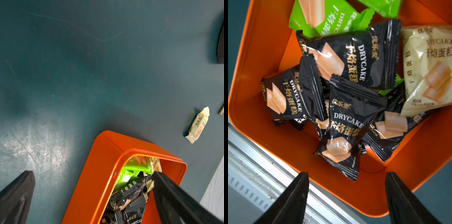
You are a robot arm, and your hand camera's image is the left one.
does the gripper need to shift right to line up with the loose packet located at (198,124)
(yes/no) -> Yes.
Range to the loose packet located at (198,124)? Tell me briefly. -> Maybe 315 millimetres.
